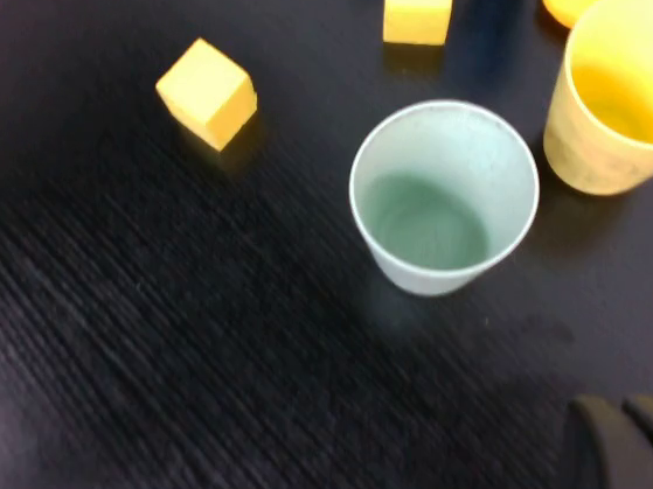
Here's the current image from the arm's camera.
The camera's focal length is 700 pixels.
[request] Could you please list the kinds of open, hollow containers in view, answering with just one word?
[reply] Cups
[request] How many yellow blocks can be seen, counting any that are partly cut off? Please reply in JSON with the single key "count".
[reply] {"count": 2}
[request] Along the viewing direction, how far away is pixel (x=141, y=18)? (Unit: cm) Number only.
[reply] 46.1
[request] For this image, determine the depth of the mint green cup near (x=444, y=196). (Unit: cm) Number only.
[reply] 40.2
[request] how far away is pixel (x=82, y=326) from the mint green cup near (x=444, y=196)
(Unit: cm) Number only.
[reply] 21.6
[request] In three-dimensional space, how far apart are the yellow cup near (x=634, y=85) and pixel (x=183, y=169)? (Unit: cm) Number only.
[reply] 26.9
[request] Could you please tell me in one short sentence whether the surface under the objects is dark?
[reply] Yes, the surface is dark.
